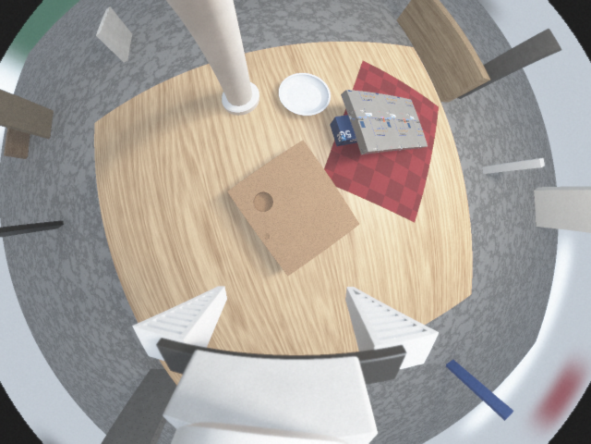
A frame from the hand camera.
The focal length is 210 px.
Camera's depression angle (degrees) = 83
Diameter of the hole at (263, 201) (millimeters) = 39
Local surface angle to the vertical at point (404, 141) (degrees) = 73
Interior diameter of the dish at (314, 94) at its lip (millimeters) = 114
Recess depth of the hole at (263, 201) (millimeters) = 16
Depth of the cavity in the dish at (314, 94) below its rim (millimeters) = 15
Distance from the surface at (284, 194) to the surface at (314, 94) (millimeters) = 267
